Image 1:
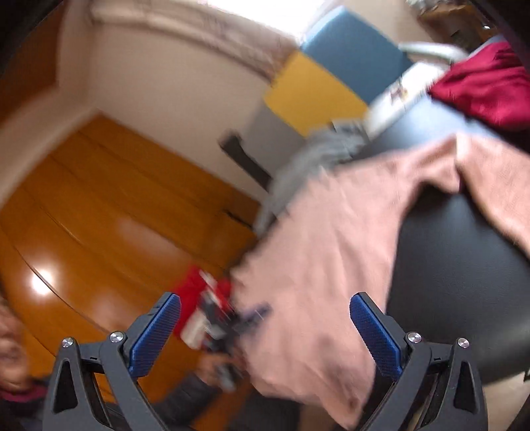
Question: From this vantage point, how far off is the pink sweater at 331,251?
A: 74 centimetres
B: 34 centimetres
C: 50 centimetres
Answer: B

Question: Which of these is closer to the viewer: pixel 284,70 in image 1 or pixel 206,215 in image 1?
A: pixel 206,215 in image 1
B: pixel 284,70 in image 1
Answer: B

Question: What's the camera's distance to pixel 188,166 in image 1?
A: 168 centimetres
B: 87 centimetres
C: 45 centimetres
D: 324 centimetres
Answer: A

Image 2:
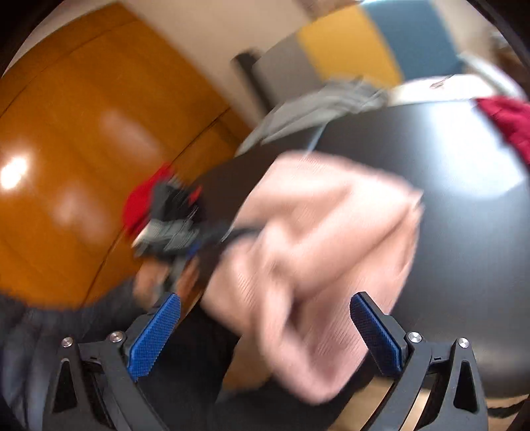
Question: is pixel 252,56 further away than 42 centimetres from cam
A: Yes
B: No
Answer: A

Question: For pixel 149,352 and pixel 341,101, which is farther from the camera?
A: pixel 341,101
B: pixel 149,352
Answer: A

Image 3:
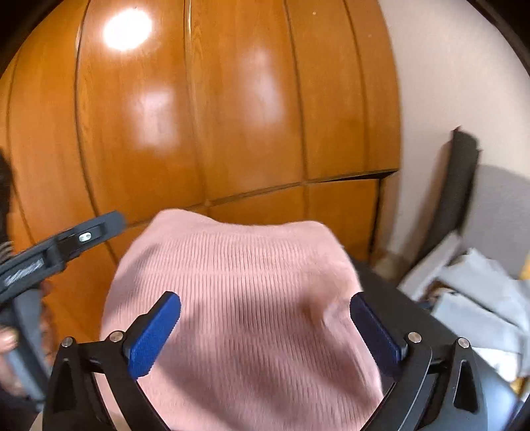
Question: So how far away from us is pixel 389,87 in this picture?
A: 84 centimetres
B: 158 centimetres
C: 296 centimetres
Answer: A

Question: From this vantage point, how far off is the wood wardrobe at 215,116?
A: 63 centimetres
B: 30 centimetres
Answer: A

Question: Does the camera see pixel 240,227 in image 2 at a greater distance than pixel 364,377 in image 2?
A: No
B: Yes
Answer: B

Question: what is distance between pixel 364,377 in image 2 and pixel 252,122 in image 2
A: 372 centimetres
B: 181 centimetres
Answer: B

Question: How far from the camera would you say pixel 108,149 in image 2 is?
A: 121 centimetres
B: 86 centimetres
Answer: B

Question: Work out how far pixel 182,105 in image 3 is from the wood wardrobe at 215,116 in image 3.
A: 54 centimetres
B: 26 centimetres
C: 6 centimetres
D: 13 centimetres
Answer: D

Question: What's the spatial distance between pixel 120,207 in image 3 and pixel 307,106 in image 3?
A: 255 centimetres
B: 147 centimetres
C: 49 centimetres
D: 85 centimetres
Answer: D

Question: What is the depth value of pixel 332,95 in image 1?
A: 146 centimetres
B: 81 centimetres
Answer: B

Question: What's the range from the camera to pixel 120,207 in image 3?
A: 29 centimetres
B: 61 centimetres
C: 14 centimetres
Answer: B

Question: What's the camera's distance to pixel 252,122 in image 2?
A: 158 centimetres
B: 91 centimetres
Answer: A

